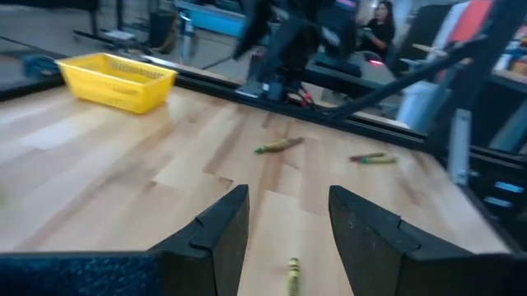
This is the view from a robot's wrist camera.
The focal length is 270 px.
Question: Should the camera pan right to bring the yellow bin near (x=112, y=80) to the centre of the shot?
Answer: No

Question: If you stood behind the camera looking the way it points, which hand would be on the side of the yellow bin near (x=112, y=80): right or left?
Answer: Left

